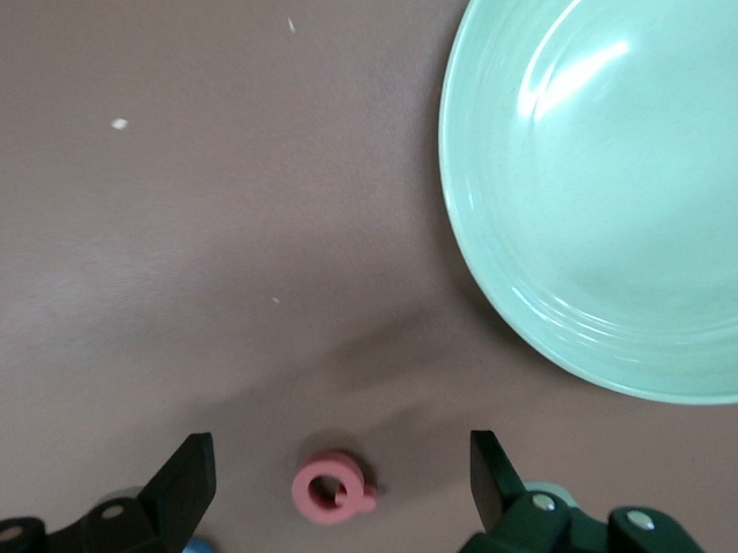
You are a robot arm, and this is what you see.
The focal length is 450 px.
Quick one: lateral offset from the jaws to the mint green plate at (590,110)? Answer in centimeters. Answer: 9.6 cm to the right.
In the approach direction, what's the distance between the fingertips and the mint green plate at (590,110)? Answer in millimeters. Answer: ~20 mm.
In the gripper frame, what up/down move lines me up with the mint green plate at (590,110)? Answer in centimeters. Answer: 12.3 cm up.
